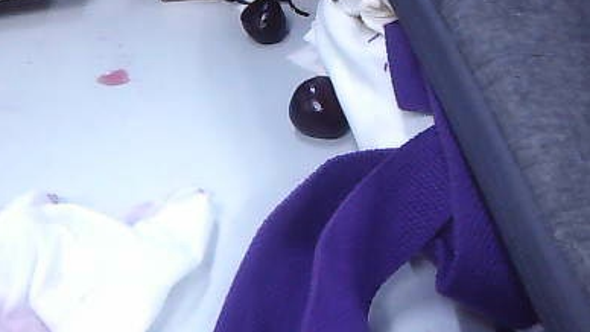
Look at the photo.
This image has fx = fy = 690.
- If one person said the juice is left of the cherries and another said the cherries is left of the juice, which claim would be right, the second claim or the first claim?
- The first claim.
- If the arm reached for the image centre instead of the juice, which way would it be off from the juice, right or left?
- Right.
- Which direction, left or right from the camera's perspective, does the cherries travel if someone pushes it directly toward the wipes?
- Left.
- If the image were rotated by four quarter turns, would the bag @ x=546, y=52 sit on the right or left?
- Right.
